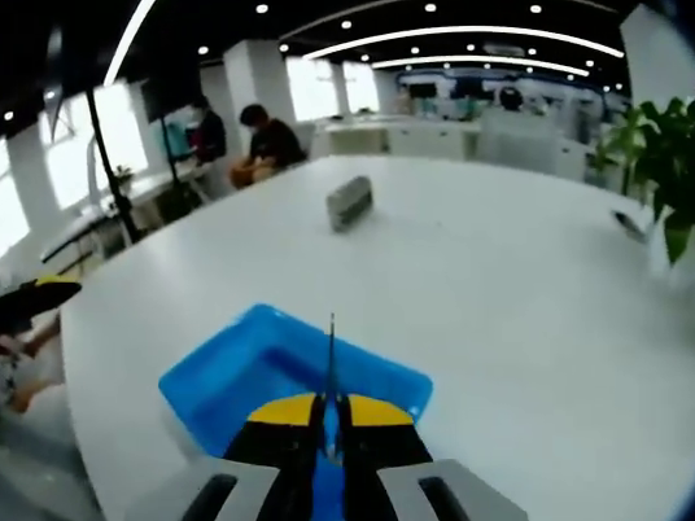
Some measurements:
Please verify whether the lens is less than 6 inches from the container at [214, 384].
No
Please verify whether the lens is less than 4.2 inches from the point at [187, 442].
No
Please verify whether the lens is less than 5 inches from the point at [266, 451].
Yes
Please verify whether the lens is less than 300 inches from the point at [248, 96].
Yes
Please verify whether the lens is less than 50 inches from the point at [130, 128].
No
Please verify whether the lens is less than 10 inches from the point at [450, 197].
No
